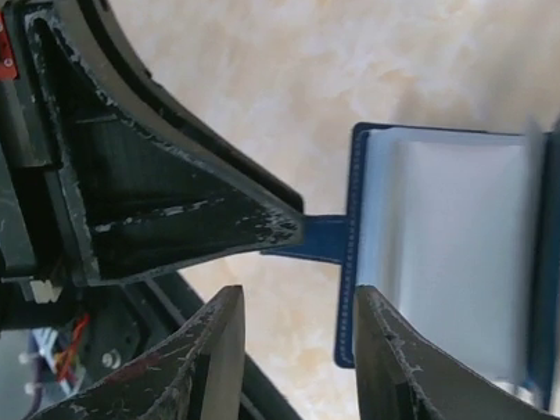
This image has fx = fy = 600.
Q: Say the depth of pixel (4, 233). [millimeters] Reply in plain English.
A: The distance between the lens and pixel (4, 233) is 198 millimeters.
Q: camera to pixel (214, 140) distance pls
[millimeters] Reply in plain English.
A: Pixel (214, 140) appears at a camera distance of 230 millimeters.
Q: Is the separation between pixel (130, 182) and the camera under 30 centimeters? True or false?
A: true
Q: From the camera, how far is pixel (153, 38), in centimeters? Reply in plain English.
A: The z-distance from the camera to pixel (153, 38) is 44.7 centimeters.
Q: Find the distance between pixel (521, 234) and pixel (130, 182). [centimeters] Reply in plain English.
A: The distance separating pixel (521, 234) and pixel (130, 182) is roughly 14.1 centimeters.
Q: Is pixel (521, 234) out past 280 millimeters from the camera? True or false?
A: false
